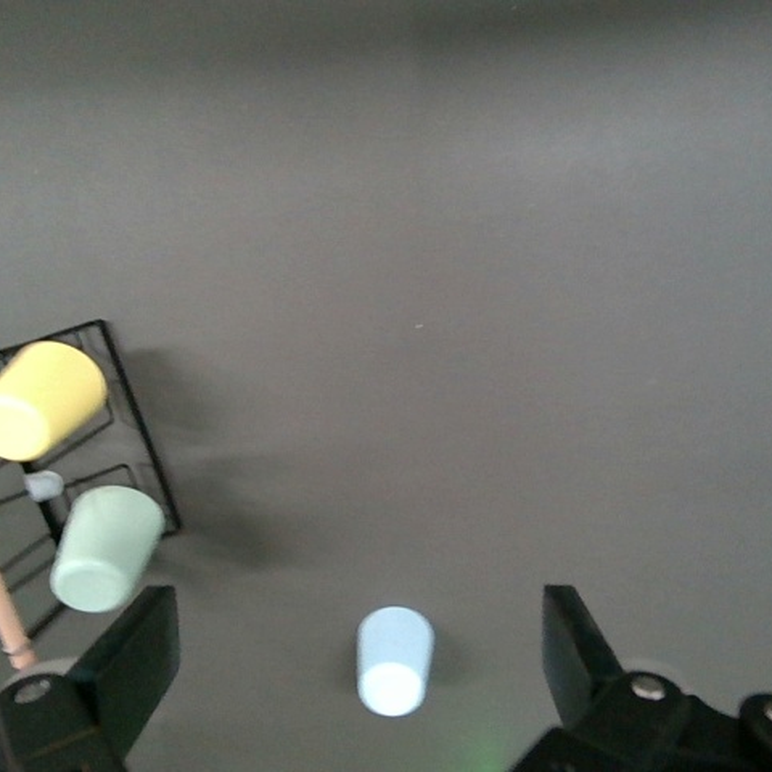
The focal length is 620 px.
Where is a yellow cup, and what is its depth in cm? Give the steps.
Pixel: (50, 390)
Edges: (3, 369), (68, 434)
Span in pixels = sqrt((68 - 3)^2 + (434 - 369)^2) = 92 px
True span ≈ 7.0 cm
Depth = focal length * true span / span in pixels = 620 * 7.0 / 92 = 47.2 cm
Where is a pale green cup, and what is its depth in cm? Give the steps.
Pixel: (114, 526)
Edges: (74, 606), (132, 490)
Span in pixels = sqrt((132 - 74)^2 + (606 - 490)^2) = 130 px
True span ≈ 10.0 cm
Depth = focal length * true span / span in pixels = 620 * 10.0 / 130 = 47.7 cm
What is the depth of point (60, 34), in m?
0.537
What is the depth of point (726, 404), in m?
0.588
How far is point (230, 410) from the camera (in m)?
0.606
